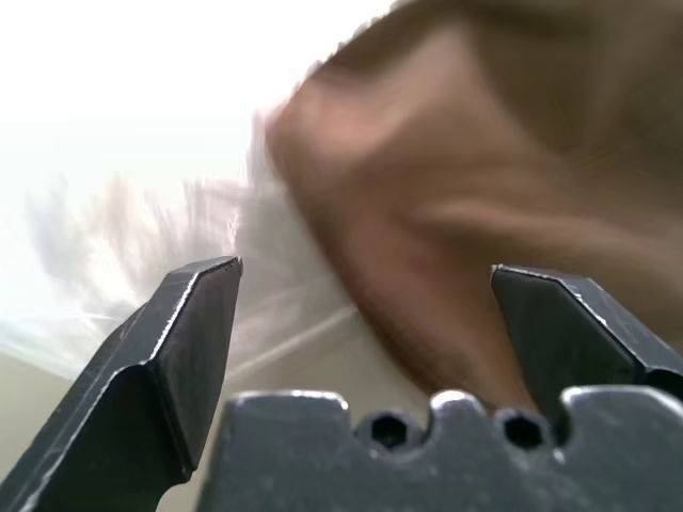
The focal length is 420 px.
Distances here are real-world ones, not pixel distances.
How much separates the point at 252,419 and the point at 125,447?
0.82 inches

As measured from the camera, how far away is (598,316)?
0.223ft

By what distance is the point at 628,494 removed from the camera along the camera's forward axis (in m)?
0.043

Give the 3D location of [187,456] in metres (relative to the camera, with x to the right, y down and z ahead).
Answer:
(-0.025, 0.033, 0.069)

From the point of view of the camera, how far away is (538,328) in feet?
0.276

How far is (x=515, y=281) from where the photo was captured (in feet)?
0.303

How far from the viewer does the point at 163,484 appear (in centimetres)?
6.7

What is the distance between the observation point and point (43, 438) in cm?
5.3

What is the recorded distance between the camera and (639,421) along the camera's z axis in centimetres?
5.1

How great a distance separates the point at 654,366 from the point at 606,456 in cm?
2.0

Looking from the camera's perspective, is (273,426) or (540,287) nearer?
(273,426)

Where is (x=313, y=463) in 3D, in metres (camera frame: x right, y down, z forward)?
(-0.003, 0.023, 0.047)

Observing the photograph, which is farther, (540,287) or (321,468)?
(540,287)

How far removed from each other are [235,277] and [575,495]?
0.252 ft

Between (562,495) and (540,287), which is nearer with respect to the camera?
(562,495)

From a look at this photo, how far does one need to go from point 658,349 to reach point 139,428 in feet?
0.253

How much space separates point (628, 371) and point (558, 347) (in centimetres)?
1.6

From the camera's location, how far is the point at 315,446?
0.049 metres

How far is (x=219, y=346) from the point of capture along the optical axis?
0.281 ft

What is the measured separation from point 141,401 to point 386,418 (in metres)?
0.035

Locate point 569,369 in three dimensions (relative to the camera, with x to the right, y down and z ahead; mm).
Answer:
(42, 21, 75)
